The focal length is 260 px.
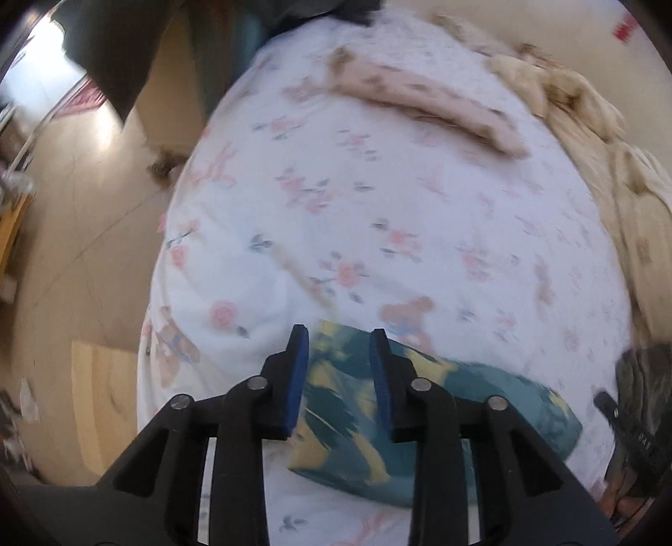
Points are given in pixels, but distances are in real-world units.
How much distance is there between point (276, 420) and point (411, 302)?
0.624ft

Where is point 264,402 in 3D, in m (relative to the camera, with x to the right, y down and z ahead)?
(-0.023, 0.038, 0.074)

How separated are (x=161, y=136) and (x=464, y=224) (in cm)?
80.4

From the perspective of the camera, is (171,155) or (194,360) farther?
(171,155)

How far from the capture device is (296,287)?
0.680 feet

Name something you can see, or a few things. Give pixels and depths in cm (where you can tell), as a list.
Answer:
- tan floor (75,260)
- folded beige garment (428,109): 31.0 cm
- floral bed sheet (378,218): 25.6 cm
- cream duvet (588,113)
- folded pants (400,461)

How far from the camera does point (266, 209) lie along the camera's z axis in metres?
0.225

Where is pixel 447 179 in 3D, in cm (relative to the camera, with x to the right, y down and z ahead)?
(14.2, -13.0, 30.6)

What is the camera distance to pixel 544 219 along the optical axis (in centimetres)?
35.0

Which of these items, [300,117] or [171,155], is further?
[171,155]

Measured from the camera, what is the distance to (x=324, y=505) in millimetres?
154

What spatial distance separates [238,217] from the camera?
21.4cm

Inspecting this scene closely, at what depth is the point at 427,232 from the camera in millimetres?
267

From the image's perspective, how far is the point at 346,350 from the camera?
0.176 metres

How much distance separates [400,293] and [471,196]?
0.188m

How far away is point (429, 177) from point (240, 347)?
11.07 inches

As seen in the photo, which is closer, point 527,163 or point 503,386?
point 503,386

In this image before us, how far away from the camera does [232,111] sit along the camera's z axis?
0.831ft
